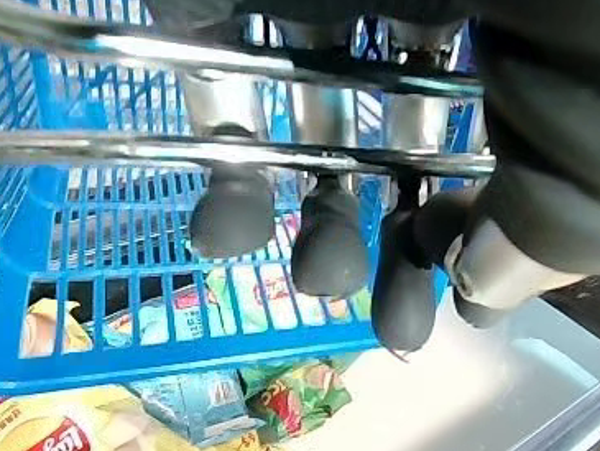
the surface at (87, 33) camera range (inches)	3.3
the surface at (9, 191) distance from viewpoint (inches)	10.6
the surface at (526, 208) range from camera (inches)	3.0
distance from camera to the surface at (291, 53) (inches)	4.0
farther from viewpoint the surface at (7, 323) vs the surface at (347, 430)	surface at (347, 430)
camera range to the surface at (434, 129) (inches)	5.1
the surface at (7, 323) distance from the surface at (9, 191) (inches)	2.7
